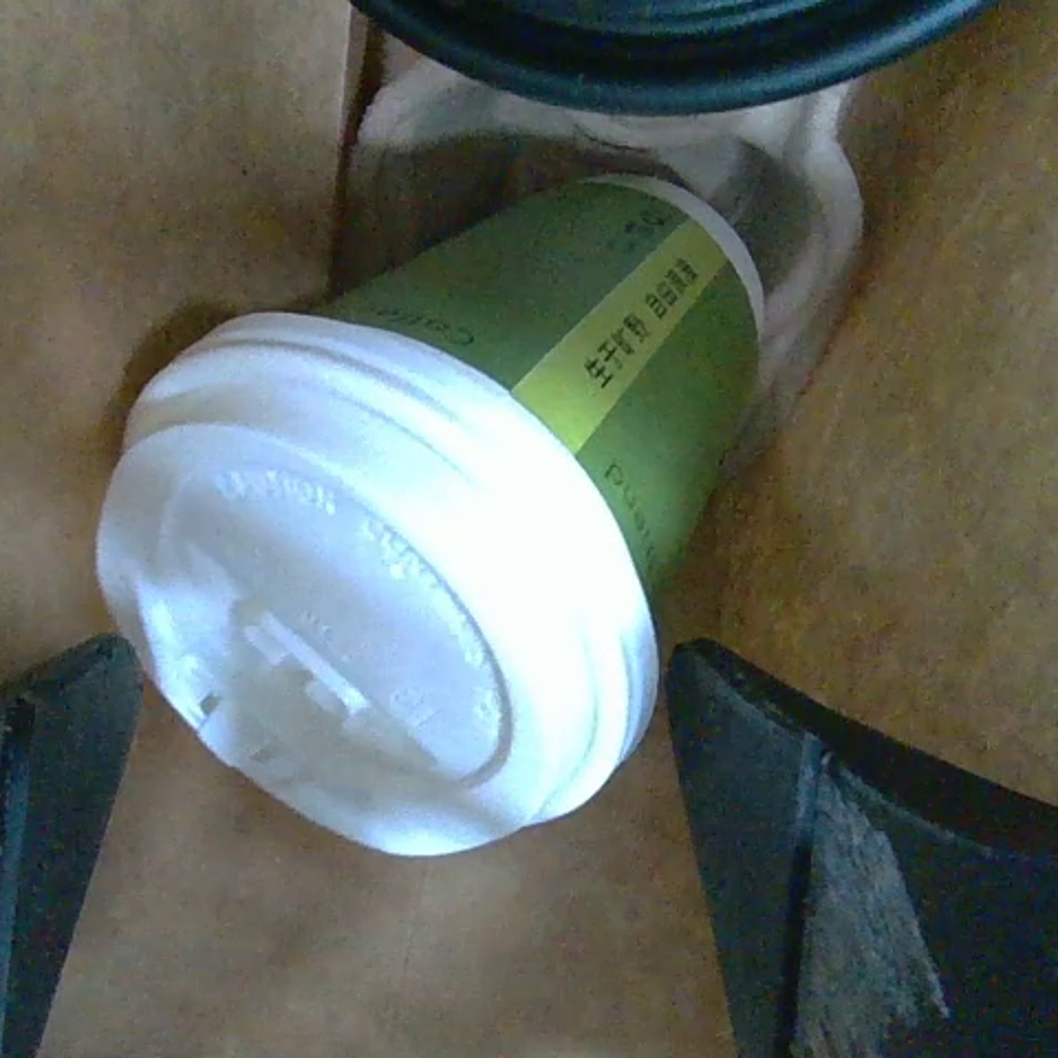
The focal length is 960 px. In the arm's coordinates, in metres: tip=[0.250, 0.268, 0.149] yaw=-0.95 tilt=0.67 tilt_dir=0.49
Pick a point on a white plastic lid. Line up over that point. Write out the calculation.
White plastic lid: at (369, 578)
Where the gripper would land: (394, 651)
Offset right in the image: about -0.005 m
Offset up in the image: about 0.019 m
Image right, in the arm's axes = (cos(yaw), sin(yaw)) = (cos(-0.95), sin(-0.95)) = (0.582, -0.813)
Image up, in the arm's axes = (-sin(yaw), cos(yaw)) = (0.813, 0.582)
Move = offset right * image right + offset up * image up = -0.005 * (0.582, -0.813) + 0.019 * (0.813, 0.582) = (0.013, 0.015) m
New position = tip + move = (0.250, 0.268) + (0.013, 0.015) = (0.263, 0.283) m
Length of the move = sqrt(0.013^2 + 0.015^2) = 0.01985 m
Lined up to begin with (within 0.02 m)? 0.01985 < 0.02, so yes
